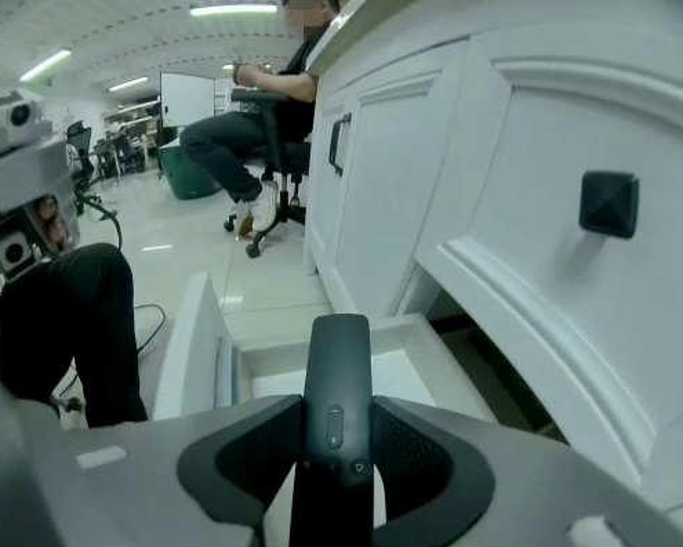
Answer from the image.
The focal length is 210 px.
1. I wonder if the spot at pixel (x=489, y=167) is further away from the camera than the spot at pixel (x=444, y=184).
Nope.
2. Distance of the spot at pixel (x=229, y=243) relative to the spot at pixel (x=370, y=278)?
About 40.2 inches.
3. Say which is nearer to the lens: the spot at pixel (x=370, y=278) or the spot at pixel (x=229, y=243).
The spot at pixel (x=370, y=278).
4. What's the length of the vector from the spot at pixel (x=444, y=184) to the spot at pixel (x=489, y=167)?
About 1.8 inches.
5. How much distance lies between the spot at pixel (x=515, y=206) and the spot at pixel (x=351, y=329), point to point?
About 5.3 inches.
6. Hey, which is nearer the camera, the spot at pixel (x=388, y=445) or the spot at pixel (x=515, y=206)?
The spot at pixel (x=388, y=445).
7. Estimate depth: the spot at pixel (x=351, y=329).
About 4.6 inches.
